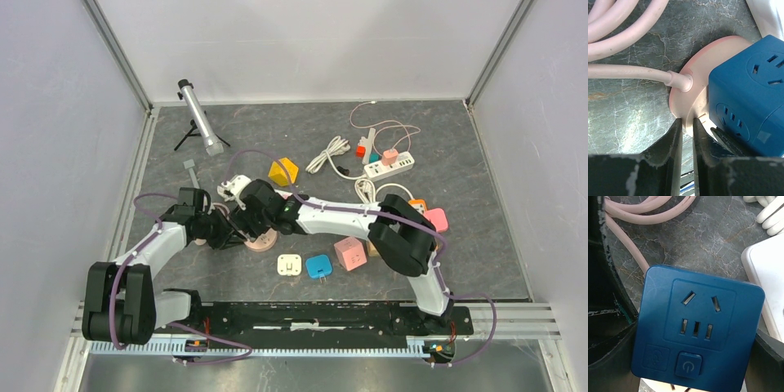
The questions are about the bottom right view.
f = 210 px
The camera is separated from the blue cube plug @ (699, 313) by 10 centimeters.
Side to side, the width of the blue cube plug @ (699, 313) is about 6 centimeters.
